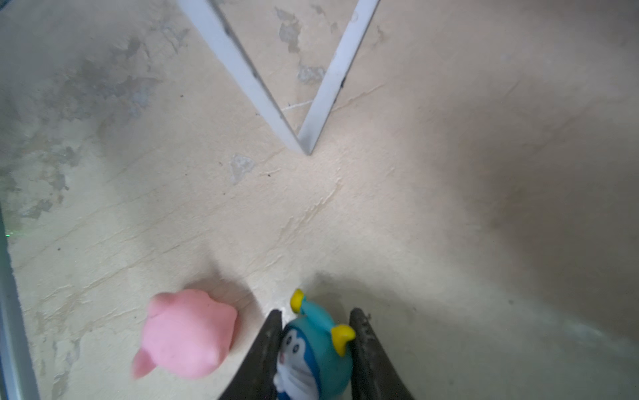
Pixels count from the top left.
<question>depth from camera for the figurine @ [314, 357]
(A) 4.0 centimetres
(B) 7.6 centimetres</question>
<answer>B</answer>
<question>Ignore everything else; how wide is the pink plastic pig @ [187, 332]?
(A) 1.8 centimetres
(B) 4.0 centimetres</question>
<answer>B</answer>
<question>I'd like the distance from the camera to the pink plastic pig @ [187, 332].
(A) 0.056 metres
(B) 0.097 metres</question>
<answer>B</answer>
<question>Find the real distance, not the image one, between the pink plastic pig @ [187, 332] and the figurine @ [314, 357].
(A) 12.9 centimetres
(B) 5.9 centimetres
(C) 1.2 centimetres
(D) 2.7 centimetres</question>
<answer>B</answer>
